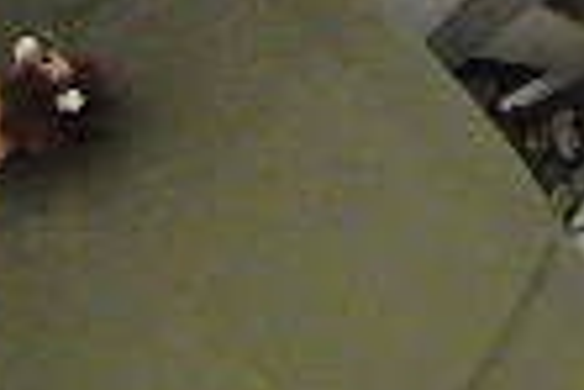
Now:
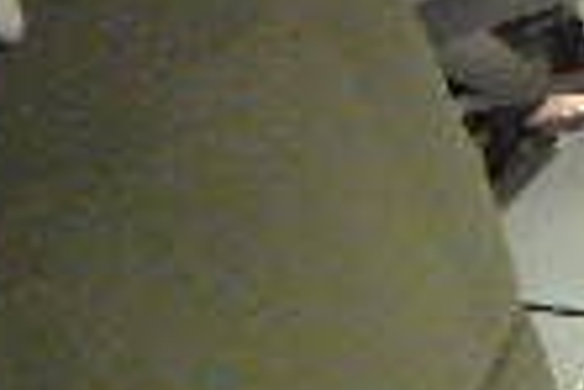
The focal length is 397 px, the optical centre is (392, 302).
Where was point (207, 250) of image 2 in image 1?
[273, 193]
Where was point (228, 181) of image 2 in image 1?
[280, 150]
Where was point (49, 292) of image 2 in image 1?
[180, 225]
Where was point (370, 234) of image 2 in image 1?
[390, 172]
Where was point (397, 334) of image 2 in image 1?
[427, 244]
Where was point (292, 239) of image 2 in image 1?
[329, 181]
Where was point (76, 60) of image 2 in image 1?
[174, 98]
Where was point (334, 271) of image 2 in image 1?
[365, 199]
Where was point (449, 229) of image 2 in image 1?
[462, 162]
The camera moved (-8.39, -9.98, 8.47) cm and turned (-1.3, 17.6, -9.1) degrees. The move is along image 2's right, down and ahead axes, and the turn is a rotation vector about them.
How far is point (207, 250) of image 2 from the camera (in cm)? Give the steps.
Same point in image 1: (273, 193)
Lens distortion: too large to triangulate
Depth by eye ≈ 21.0 cm
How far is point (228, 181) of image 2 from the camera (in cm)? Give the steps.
Same point in image 1: (280, 150)
Lens distortion: too large to triangulate
Depth by eye ≈ 21.4 cm
